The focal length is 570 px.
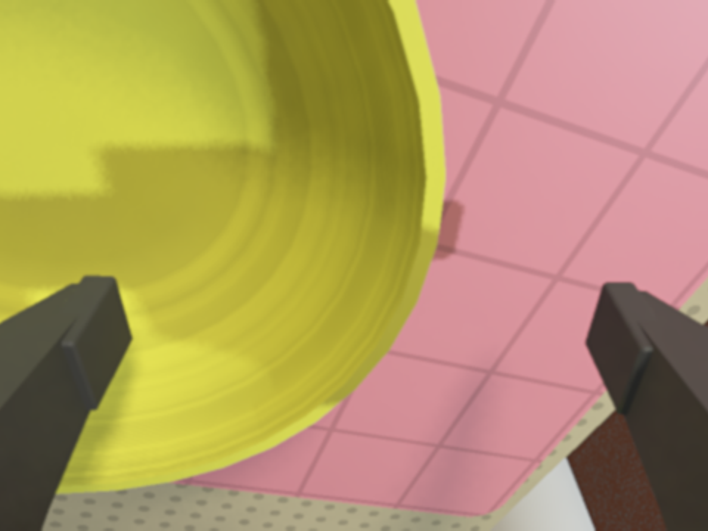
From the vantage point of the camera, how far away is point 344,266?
0.384 feet

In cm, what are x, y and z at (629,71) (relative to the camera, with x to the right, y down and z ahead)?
(5.8, -4.1, 11.8)

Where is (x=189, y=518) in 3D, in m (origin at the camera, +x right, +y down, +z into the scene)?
(-0.060, 0.093, 0.213)

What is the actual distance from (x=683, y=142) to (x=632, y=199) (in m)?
0.02

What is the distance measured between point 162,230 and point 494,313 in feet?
0.29

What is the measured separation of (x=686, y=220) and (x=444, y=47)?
0.260 ft

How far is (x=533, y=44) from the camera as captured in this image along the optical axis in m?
0.11

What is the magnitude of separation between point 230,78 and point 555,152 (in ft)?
0.24

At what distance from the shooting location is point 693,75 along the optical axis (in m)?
0.12

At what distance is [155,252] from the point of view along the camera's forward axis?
13.4 cm

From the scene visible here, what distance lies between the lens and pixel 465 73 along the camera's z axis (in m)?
0.12

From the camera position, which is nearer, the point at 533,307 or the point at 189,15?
the point at 189,15

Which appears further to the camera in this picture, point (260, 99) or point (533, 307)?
point (533, 307)

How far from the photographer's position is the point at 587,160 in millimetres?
130

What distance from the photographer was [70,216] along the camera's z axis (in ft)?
0.42

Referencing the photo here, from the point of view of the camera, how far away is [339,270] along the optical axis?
0.12 metres

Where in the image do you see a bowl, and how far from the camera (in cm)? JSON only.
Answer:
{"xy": [180, 193], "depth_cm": 12.5}
